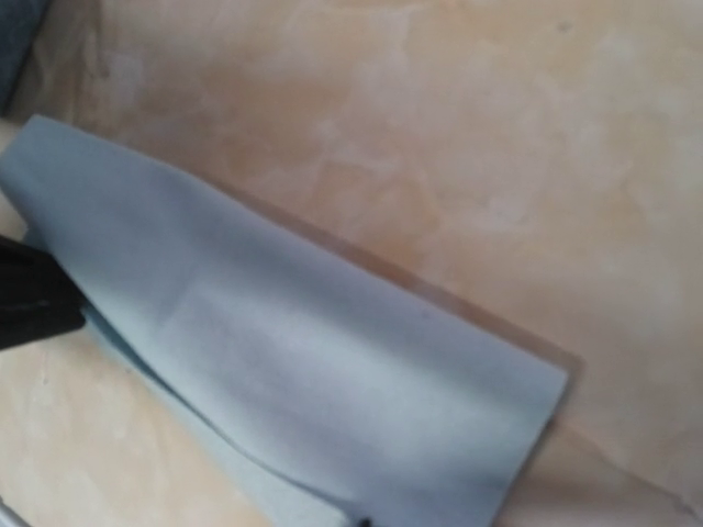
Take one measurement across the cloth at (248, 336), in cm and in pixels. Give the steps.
Physical size ~ 4.2 cm
Endpoints: (205, 420), (300, 239)
Apparent size = sqrt((300 - 205)**2 + (420 - 239)**2) = 204 px
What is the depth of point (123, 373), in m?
0.137
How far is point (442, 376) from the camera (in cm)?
9.7
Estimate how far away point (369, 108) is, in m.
0.103
